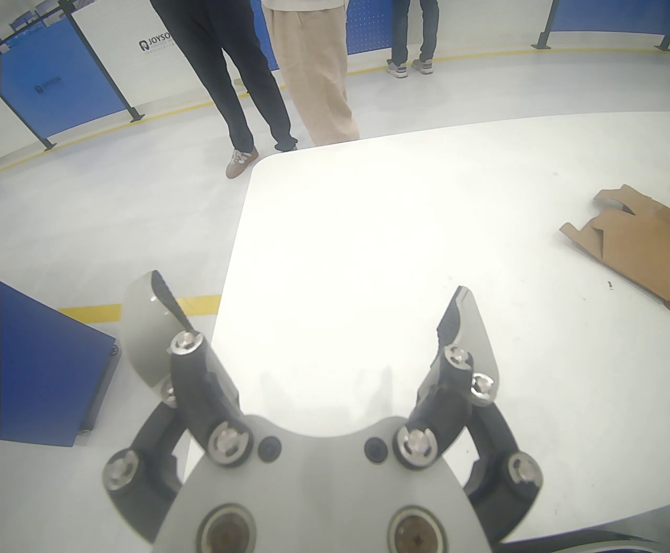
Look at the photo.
### the depth at the spot at (400, 368)? Round it.
26 cm

### the depth at the spot at (421, 333)? Round it.
27 cm

### the depth at the spot at (120, 170)? Round it.
219 cm

